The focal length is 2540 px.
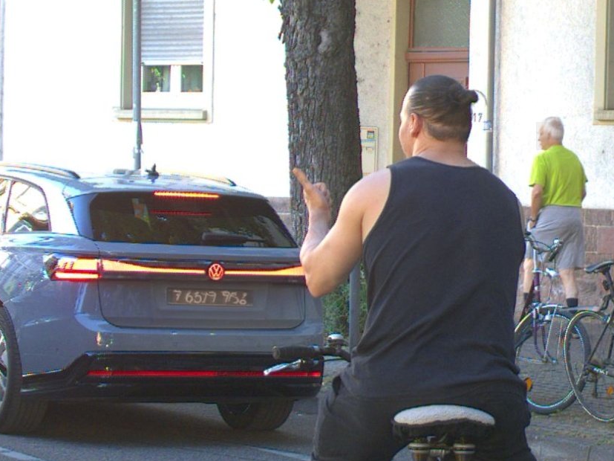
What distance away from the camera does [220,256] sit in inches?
552

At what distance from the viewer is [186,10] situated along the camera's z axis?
2721 centimetres

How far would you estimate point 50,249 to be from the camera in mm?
14206

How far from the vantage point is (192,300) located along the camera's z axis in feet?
46.0

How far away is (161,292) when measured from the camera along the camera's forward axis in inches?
550

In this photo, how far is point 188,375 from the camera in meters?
13.8

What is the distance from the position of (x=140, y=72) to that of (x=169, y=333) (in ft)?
45.5

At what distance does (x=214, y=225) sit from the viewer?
14069 mm

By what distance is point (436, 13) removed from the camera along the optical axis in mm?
25554

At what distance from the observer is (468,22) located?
84.8ft

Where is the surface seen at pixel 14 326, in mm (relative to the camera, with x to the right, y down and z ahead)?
(-1647, 538, 14442)

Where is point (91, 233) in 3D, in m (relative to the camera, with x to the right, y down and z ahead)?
(-1.19, 0.02, 14.12)

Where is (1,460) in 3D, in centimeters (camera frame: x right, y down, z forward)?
(-158, 118, 1330)
